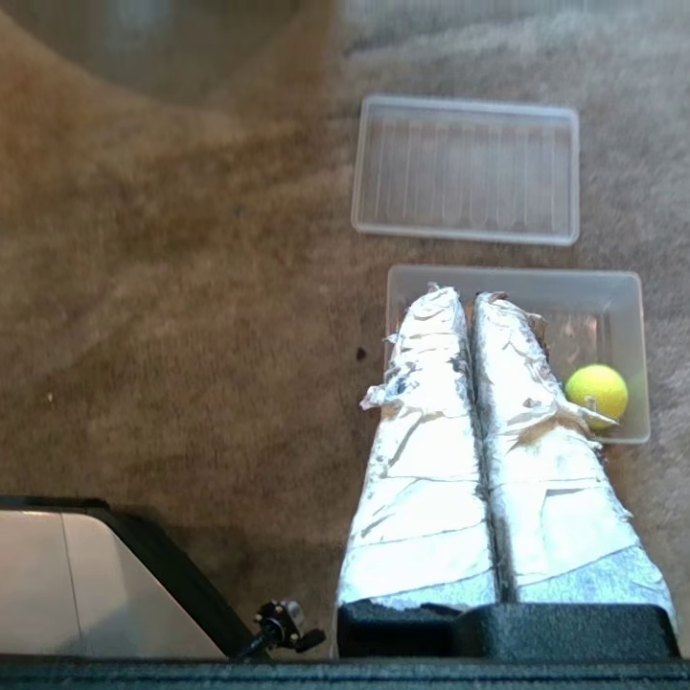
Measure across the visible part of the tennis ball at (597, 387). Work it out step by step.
Actual size ≈ 6.1 cm
Endpoints: (571, 376), (627, 400)
Size in pixels = √((627 - 571)² + (400 - 376)²) = 61 px
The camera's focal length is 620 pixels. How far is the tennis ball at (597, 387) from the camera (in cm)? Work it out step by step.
Depth = focal length × actual size / size in pixels = 620 × 6.1 / 61 = 62.0 cm
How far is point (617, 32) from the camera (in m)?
0.819
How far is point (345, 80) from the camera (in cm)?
79.8
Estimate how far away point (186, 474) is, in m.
0.678
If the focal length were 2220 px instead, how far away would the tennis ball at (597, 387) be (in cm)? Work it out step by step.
Depth = focal length × actual size / size in pixels = 2220 × 6.1 / 61 = 222.0 cm
